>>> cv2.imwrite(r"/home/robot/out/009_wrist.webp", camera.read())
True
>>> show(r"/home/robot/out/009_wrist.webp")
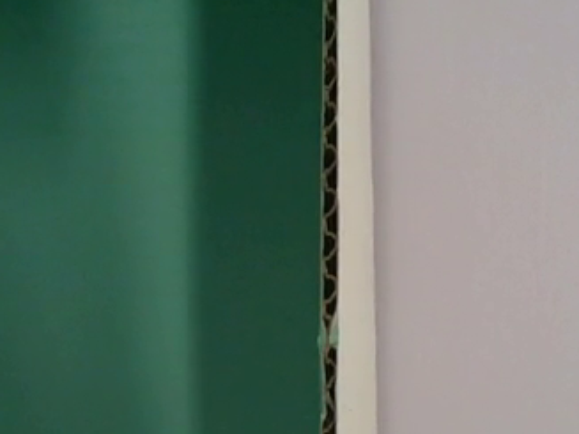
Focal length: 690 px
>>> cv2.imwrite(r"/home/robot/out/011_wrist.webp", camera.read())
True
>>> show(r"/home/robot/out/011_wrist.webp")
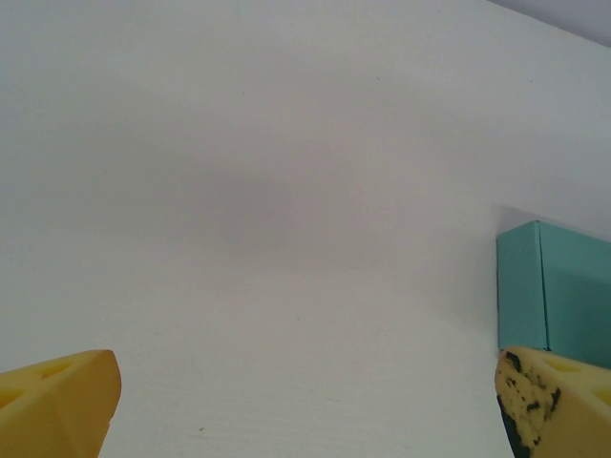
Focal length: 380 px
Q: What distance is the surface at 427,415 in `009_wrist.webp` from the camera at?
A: 49.9 cm.
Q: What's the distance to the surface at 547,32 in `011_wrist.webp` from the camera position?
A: The surface at 547,32 in `011_wrist.webp` sits about 45.6 cm away.
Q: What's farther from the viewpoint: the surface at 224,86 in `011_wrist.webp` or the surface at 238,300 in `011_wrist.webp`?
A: The surface at 224,86 in `011_wrist.webp` sits farther back.
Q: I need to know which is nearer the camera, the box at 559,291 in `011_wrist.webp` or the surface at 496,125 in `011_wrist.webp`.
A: the box at 559,291 in `011_wrist.webp`
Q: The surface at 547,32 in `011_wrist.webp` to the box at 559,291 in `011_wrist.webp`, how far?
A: 35.6 cm or so.
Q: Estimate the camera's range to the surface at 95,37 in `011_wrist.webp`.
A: Estimated at 29.5 cm.
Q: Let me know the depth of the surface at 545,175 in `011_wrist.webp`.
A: 37.5 cm from the camera.
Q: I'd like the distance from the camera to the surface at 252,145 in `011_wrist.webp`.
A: Close to 30.1 cm.
